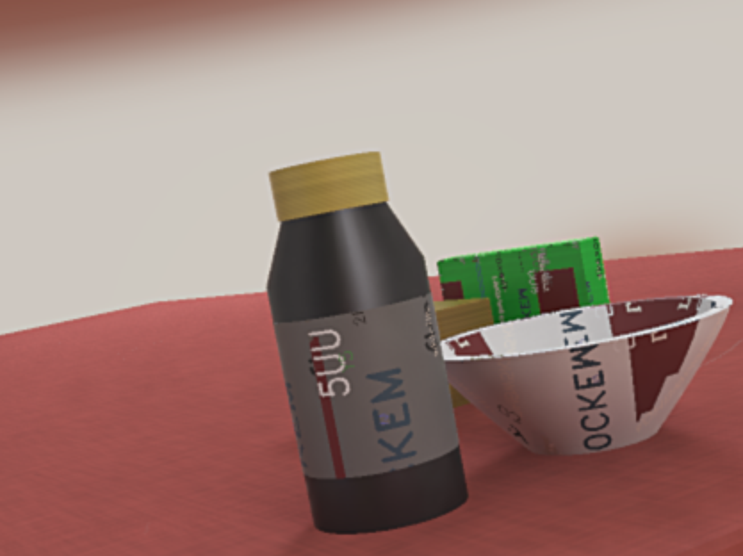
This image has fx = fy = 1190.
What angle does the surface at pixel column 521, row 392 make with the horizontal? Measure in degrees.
roughly 53°

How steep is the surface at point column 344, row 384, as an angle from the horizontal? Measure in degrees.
roughly 90°

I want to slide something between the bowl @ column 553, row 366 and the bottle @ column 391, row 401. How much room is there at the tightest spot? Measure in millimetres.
roughly 8 mm

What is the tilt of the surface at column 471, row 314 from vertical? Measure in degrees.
roughly 1°

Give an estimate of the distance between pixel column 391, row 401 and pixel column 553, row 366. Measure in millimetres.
roughly 49 mm

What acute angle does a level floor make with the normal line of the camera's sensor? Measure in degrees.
roughly 3°

